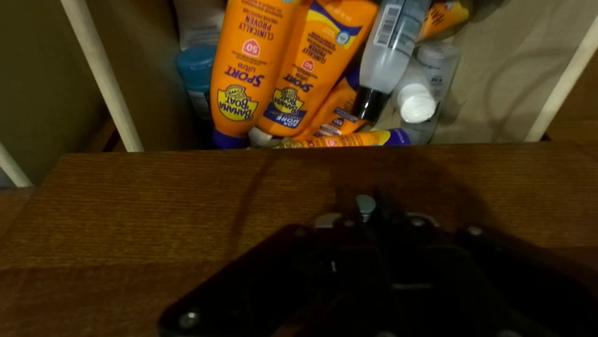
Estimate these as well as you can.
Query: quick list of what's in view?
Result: sunscreen bottles, other plastic bottles, wooden surface, black gripper
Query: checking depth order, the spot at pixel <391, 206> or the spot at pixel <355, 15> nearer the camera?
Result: spot at pixel <391, 206>
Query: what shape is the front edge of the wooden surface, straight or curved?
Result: The edge of the wooden surface is straight.
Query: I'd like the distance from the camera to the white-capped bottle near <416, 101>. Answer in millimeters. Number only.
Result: 291
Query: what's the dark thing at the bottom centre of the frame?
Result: It looks like the black gripper the camera is mounted with.
